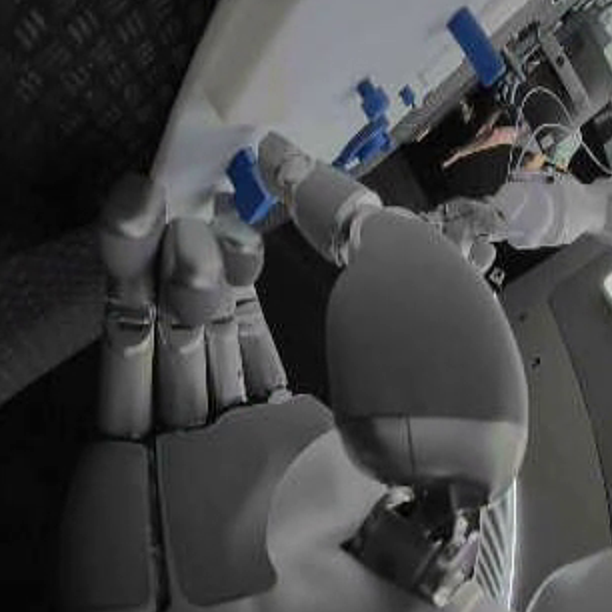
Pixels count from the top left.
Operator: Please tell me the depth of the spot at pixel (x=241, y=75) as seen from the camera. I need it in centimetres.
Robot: 5.5
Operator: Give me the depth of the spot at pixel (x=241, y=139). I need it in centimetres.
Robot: 10.3
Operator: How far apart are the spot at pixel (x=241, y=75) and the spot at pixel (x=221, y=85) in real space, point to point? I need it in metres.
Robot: 0.007
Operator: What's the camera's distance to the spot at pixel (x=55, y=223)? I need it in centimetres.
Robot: 6.7
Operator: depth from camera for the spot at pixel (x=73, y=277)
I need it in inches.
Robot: 4.0
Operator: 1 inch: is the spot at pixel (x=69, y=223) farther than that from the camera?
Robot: yes
